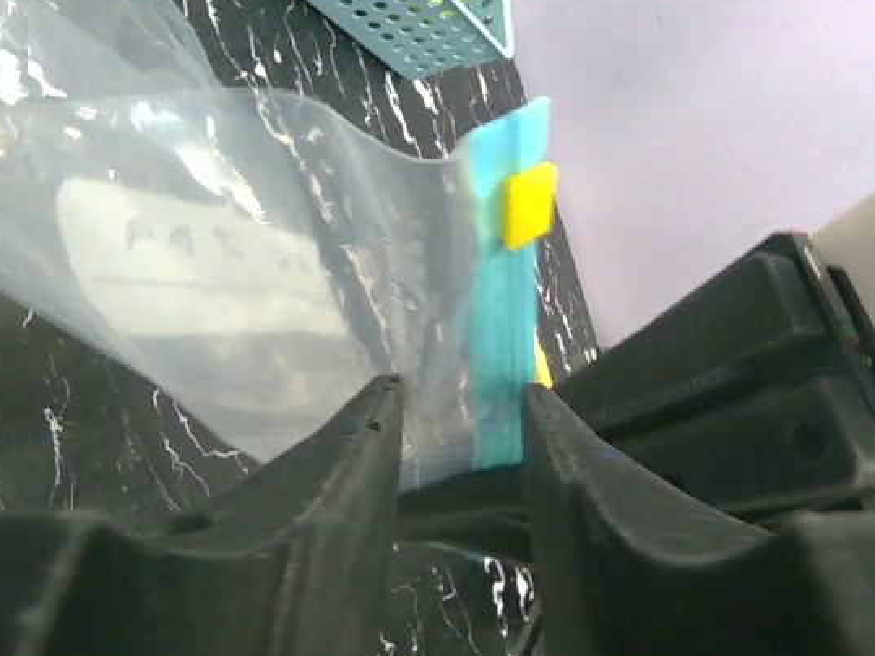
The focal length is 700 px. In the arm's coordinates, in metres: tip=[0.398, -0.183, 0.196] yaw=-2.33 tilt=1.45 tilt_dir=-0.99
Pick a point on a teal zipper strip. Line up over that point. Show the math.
Teal zipper strip: at (508, 143)
Where the gripper would land: (458, 392)
Offset right in the image ≈ -0.019 m (measured parallel to the ground, though from here the point appears right of the landing spot)
Offset up in the image ≈ 0.044 m
Image right, in the arm's axes = (cos(yaw), sin(yaw)) = (cos(-2.33), sin(-2.33)) = (-0.688, -0.725)
Image up, in the arm's axes = (-sin(yaw), cos(yaw)) = (0.725, -0.688)
Move = offset right * image right + offset up * image up = -0.019 * (-0.688, -0.725) + 0.044 * (0.725, -0.688) = (0.045, -0.016) m
Goal = tip + move = (0.398, -0.183) + (0.045, -0.016) = (0.443, -0.199) m
Length of the move = sqrt(0.045^2 + (-0.016)^2) = 0.048 m
Lined up to begin with (within 0.02 m)? 0.048 >= 0.02, so no
